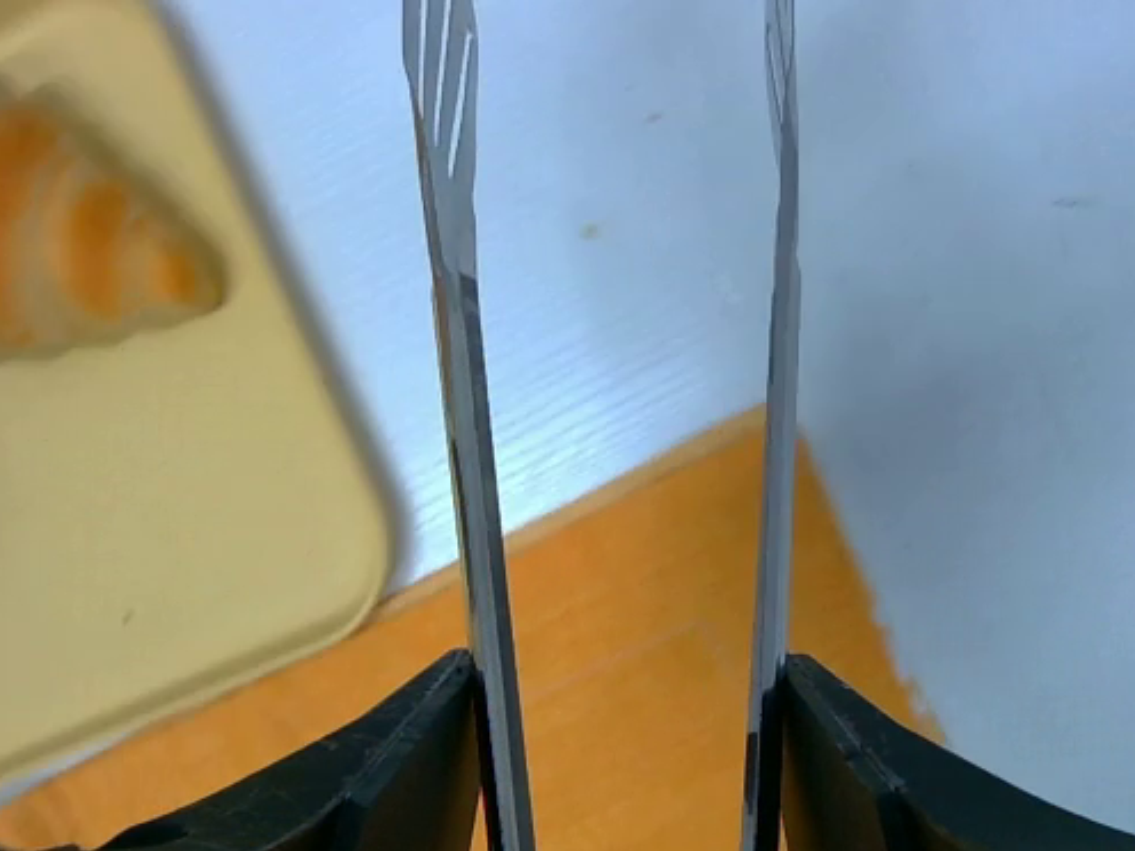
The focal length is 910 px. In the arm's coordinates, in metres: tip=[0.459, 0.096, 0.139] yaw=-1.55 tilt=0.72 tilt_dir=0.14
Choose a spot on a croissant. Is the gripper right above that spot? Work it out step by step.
Croissant: at (40, 216)
Where the gripper would land: (678, 554)
Offset right in the picture ≈ -0.177 m
Offset up in the picture ≈ 0.100 m
Picture right, in the arm's axes = (cos(yaw), sin(yaw)) = (cos(-1.55), sin(-1.55)) = (0.021, -1.000)
Picture up, in the arm's axes = (-sin(yaw), cos(yaw)) = (1.000, 0.021)
Move = offset right × picture right + offset up × picture up = -0.177 × (0.021, -1.000) + 0.100 × (1.000, 0.021) = (0.096, 0.179) m
Target = tip + move = (0.459, 0.096) + (0.096, 0.179) = (0.555, 0.275) m
Distance to move = √(0.096² + 0.179²) = 0.203 m
Lined up (within 0.02 m)? 0.203 ≥ 0.02, so no
